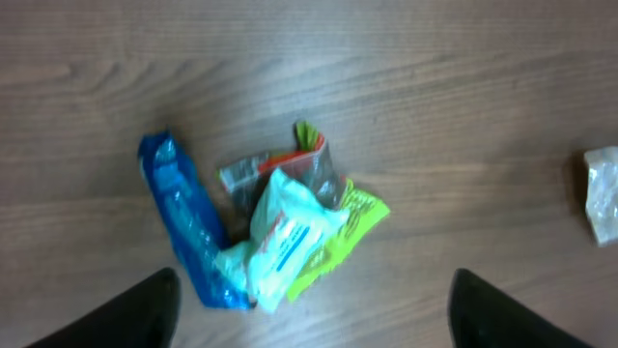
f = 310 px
Q: Relative to the green packet at (370, 211), does the gripper go toward or away from it when sliding slightly left in the camera's view?
A: away from
Q: Which way does the blue packet at (198, 236) travel if it's shoved inward, toward the photo's middle, left or right?
A: right
